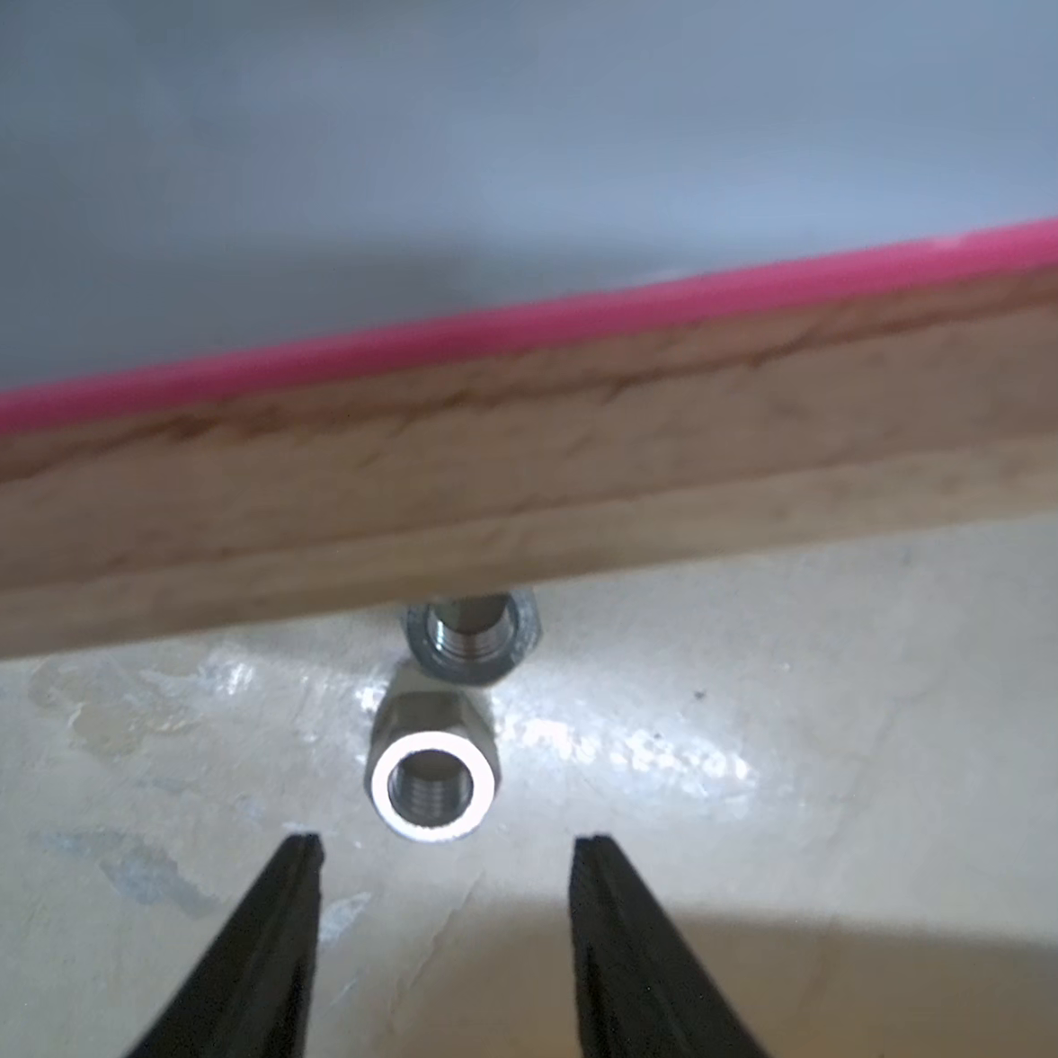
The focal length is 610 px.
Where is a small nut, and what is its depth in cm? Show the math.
Location: (472, 638)
Endpoints: (410, 650), (539, 632)
Apparent span = sqrt((539 - 410)^2 + (650 - 632)^2) = 130 px
Physical span ≈ 2.4 cm
Depth = focal length * physical span / apparent span = 610 * 2.4 / 130 = 11.3 cm
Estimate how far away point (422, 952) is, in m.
0.139
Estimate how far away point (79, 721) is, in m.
0.124
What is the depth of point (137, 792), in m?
0.128
